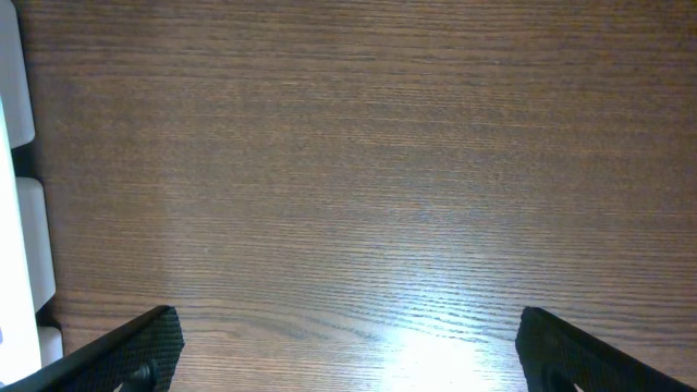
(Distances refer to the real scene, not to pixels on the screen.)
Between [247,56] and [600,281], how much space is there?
0.27 meters

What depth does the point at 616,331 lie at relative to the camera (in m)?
0.24

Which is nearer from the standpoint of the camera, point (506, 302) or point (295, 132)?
point (295, 132)

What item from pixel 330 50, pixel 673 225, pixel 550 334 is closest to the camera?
pixel 550 334

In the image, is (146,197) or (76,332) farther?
(76,332)

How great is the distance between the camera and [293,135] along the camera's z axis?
218 millimetres

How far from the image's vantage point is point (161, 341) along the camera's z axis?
0.282ft

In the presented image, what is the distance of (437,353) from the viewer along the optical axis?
0.25m

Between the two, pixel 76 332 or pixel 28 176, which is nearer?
pixel 28 176

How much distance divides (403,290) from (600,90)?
0.17 meters

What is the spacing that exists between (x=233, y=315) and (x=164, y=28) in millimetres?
187

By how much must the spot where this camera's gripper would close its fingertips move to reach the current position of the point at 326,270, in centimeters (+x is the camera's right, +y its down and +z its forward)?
(-1.3, 1.6, 14.2)

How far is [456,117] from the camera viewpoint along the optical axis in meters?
0.21

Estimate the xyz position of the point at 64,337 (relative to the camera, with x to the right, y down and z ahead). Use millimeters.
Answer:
(-199, 101, 248)

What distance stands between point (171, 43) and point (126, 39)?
2.7cm

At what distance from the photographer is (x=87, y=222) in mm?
231

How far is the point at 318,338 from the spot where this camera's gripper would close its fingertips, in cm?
16.6

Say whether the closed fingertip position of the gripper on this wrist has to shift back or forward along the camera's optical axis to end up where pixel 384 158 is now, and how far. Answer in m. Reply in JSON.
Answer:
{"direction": "forward", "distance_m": 0.126}

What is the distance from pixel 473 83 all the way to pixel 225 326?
0.747 feet

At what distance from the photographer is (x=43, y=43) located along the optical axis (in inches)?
8.17

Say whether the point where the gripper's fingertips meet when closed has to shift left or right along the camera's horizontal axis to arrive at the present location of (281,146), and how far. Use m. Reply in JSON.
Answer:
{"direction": "left", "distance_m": 0.039}

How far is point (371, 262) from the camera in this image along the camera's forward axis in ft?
0.77

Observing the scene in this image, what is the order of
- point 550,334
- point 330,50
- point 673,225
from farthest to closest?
point 673,225, point 330,50, point 550,334

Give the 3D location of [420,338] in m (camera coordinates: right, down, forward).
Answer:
(0.053, 0.100, 0.246)

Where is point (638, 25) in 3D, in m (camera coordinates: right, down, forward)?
(0.171, -0.099, 0.204)

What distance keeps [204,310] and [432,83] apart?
0.697 ft

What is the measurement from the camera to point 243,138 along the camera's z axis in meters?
0.22
